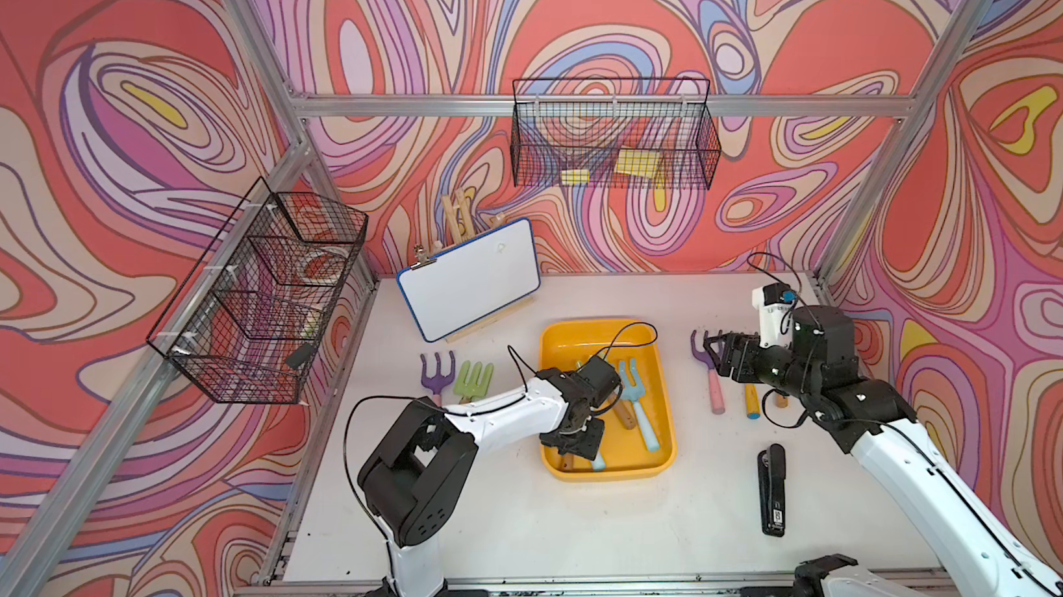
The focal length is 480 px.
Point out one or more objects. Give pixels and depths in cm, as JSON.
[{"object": "blue framed whiteboard", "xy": [438, 291], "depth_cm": 92.8}, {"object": "black stapler", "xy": [772, 460], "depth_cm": 86.6}, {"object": "wooden easel stand", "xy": [458, 209], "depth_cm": 92.3}]
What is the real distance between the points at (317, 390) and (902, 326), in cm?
123.8
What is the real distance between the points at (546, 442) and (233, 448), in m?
0.517
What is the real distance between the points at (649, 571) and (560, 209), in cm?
77.3
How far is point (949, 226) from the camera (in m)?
0.843
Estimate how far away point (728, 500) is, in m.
0.867
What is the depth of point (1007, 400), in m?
0.733
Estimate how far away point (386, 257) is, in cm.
121.9
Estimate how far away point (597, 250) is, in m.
1.208
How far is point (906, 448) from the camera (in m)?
0.486
